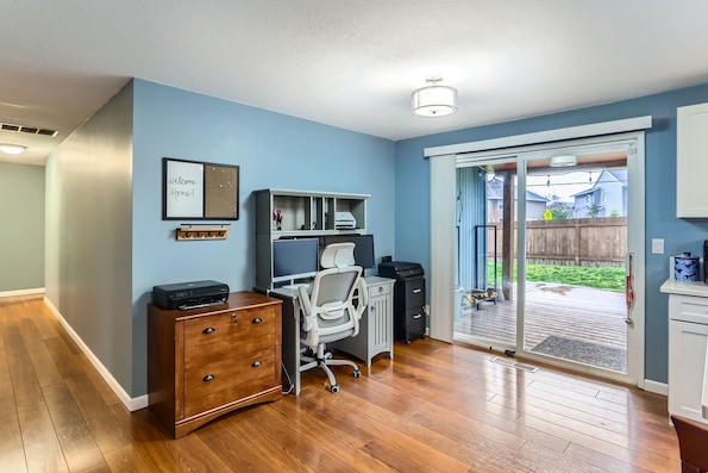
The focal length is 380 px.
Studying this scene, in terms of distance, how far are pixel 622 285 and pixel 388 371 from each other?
2.27 m

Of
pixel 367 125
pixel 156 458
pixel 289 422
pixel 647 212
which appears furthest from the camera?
pixel 367 125

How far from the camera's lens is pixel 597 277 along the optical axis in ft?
12.2

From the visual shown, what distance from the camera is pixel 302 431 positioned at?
251 cm

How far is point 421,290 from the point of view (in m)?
4.54

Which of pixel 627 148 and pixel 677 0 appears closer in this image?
pixel 677 0

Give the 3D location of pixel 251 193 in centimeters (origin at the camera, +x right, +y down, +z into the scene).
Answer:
(-94, -39, 345)

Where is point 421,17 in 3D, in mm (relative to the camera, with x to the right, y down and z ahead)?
(351, -1140, 1986)

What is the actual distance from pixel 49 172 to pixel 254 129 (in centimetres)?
449

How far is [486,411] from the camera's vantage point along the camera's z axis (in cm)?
280

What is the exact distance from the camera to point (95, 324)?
3519 millimetres

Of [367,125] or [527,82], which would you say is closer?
[527,82]

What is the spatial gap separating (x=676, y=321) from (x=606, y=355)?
1123 millimetres

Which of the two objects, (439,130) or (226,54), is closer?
(226,54)

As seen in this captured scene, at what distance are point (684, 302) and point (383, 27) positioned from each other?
8.80 feet

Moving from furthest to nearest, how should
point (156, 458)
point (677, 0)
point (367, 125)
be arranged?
point (367, 125) → point (156, 458) → point (677, 0)

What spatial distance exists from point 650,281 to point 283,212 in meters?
3.30

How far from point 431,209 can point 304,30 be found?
9.57 feet

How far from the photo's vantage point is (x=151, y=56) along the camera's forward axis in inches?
93.9

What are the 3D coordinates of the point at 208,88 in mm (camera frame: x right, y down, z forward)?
(-1156, -1172, 2982)

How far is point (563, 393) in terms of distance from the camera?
3.13 m

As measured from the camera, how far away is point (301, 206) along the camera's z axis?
3.91m

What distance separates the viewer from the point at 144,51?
2318mm
